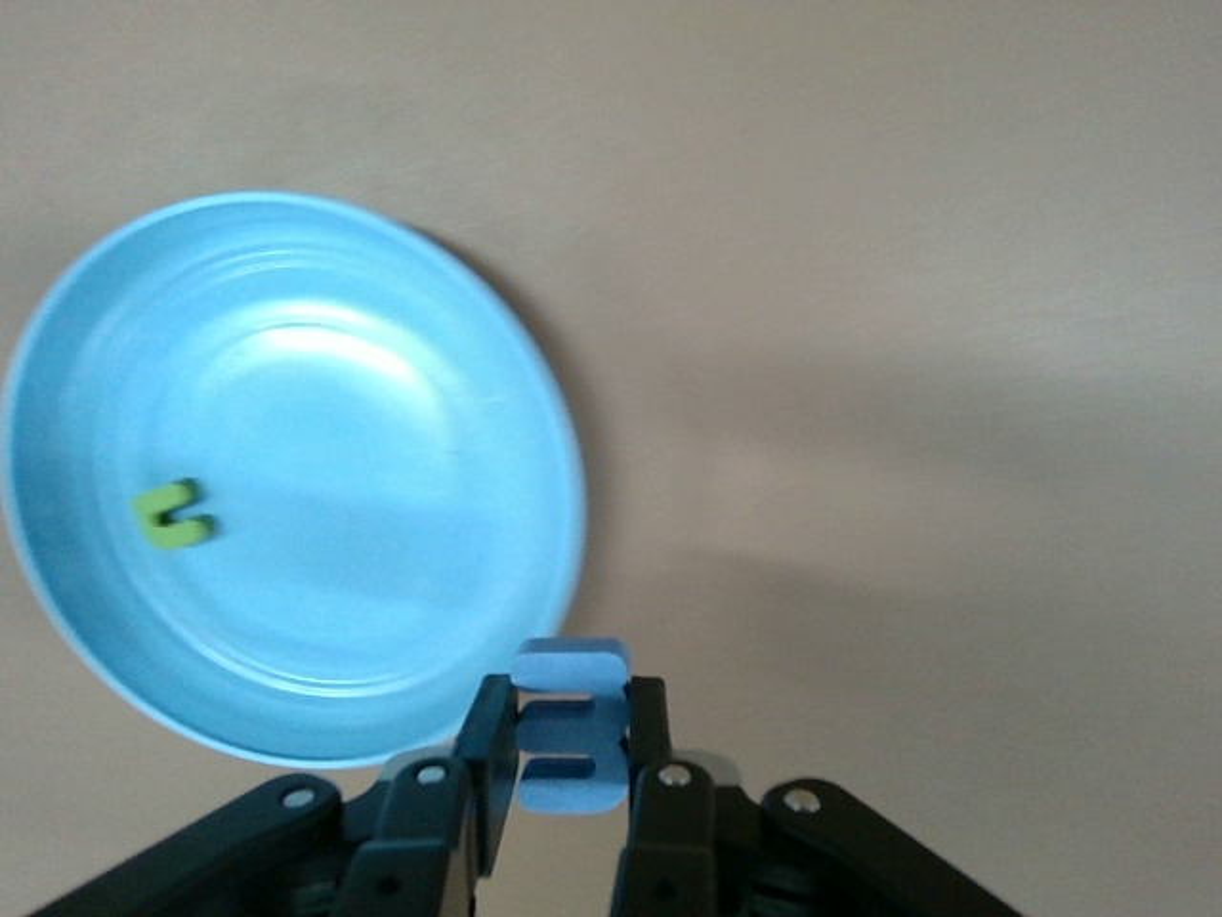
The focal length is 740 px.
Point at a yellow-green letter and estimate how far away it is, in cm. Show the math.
Location: (161, 512)
Edge pixels: (162, 486), (186, 544)
Span in pixels = sqrt((186 - 162)^2 + (544 - 486)^2) = 63 px
Real span ≈ 2.2 cm
Distance = focal length * real span / span in pixels = 740 * 2.2 / 63 = 25.8 cm
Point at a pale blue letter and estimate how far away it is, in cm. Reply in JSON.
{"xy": [569, 725], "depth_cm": 15.0}
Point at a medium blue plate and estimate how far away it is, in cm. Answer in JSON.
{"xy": [289, 478], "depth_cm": 26.6}
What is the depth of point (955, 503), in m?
0.257
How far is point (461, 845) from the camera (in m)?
0.101
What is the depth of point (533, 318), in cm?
25.3
